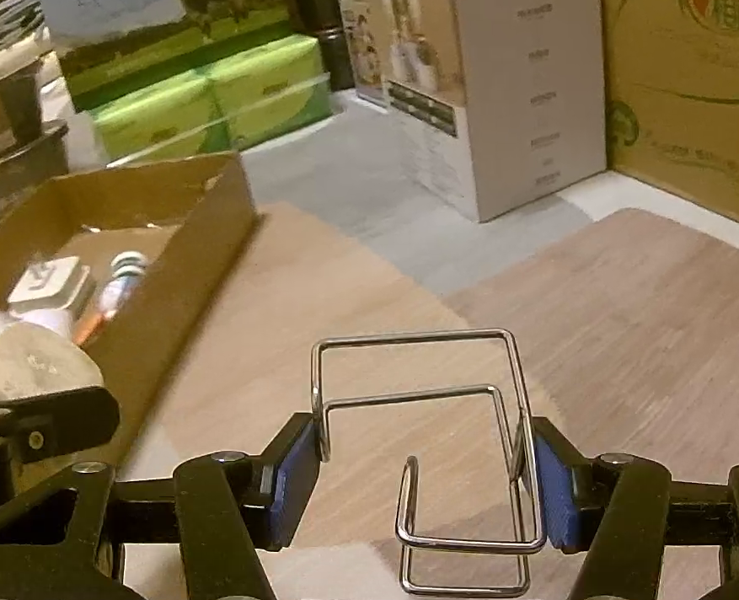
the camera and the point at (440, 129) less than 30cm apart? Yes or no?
no
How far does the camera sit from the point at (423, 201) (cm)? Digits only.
50.5
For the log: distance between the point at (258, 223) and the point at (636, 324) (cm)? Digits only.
32.3
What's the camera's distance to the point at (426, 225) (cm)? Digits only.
47.5
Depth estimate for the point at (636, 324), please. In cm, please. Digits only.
34.4
